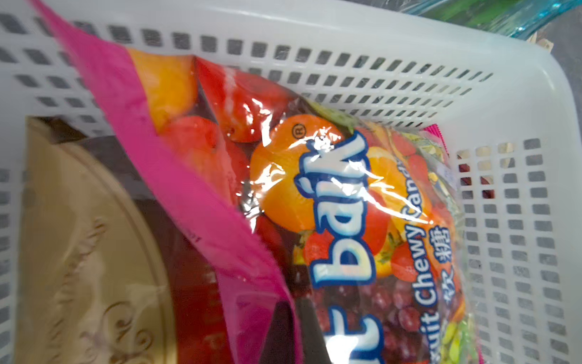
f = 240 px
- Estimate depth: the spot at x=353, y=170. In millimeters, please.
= 123
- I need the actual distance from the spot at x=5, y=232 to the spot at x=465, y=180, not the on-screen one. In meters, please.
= 0.30
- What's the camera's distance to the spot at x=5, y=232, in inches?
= 5
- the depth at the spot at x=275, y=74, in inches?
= 5
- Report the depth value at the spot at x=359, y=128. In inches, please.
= 5
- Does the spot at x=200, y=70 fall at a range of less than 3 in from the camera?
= Nope.
